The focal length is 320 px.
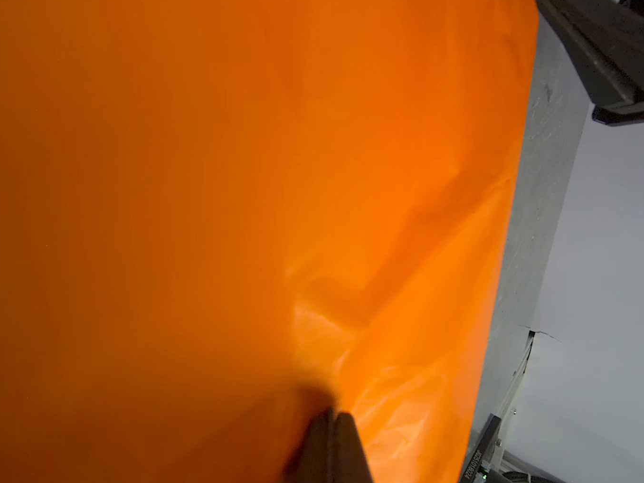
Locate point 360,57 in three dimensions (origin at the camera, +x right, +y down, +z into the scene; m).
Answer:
(0.008, -0.036, 0.068)

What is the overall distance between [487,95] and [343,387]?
10.1 cm

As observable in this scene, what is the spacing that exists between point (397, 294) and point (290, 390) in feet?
0.128

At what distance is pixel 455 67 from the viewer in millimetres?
91

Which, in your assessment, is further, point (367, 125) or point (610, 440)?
point (610, 440)

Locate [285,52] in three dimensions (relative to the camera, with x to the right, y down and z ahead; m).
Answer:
(-0.006, -0.031, 0.057)

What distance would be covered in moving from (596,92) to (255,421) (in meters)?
0.200

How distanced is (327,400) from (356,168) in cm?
5.9

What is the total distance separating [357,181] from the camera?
0.076m

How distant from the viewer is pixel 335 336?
3.27 inches

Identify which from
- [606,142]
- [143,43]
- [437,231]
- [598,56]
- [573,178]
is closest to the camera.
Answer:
[143,43]

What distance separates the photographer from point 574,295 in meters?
0.540

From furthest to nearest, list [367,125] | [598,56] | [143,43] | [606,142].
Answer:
[606,142]
[598,56]
[367,125]
[143,43]

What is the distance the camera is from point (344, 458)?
0.241 ft

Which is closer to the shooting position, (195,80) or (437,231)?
(195,80)

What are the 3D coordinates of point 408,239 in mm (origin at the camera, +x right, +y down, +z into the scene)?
(26, 0, 94)

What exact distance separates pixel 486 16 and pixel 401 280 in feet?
0.264

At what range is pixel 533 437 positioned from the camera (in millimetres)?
641

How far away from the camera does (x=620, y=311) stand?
0.504 m

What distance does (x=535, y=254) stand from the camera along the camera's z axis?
355 millimetres

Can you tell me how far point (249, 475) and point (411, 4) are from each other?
0.111 metres

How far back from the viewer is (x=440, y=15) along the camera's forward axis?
8.3cm
